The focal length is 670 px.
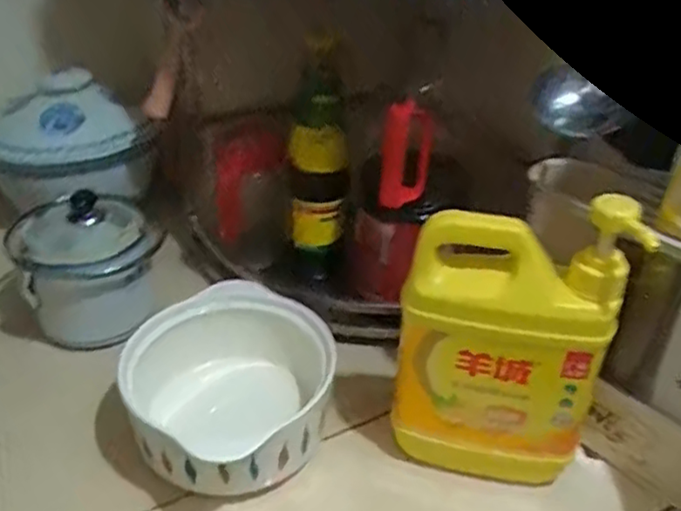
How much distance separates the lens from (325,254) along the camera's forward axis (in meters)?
0.729

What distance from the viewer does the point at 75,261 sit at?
1.995 ft

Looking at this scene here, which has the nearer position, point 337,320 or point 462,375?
point 462,375

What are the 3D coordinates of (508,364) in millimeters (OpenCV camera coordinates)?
(120, 78, 478)

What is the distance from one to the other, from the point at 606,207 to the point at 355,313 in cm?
28.6

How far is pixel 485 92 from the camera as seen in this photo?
60.8 centimetres

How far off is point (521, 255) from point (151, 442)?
0.293 metres

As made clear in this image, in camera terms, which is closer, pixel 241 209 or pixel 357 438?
pixel 357 438

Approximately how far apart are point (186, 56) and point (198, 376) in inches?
12.73

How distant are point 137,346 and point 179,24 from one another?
0.314 metres

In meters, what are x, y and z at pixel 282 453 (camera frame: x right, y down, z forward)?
(-0.043, 0.149, 0.504)

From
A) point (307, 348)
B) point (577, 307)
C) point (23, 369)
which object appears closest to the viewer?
point (577, 307)

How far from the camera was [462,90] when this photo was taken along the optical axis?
0.596 metres

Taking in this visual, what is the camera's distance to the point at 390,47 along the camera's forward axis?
582 millimetres

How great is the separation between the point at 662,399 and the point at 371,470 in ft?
0.777

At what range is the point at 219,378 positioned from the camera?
0.610 meters

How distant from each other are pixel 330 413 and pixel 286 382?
0.053m

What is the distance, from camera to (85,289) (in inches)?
24.11

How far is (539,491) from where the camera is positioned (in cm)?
55.1

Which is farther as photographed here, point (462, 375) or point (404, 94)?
point (404, 94)

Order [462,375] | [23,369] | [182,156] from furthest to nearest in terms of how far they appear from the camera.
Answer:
1. [182,156]
2. [23,369]
3. [462,375]

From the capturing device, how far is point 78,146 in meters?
0.752

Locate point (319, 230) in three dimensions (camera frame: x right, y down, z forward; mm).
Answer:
(-23, -27, 722)
